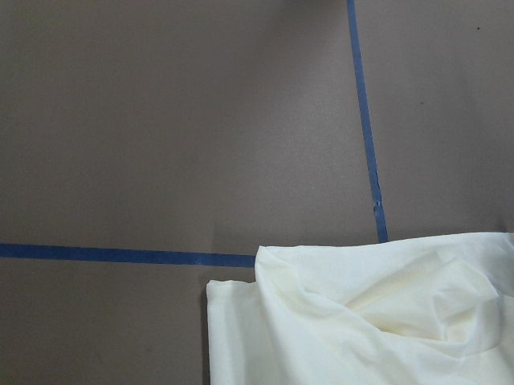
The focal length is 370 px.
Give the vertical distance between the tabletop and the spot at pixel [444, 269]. 1.9 cm
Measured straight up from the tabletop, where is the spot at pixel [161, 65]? 0.0 cm
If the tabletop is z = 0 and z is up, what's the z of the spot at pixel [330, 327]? 1.6 cm
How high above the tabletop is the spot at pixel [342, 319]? 1.8 cm
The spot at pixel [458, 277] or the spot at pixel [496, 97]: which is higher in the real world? The spot at pixel [458, 277]
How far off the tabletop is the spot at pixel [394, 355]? 1.7 cm
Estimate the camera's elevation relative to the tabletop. 29.8 cm
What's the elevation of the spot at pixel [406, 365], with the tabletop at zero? 1.5 cm
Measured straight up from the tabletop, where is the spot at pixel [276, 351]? 1.6 cm
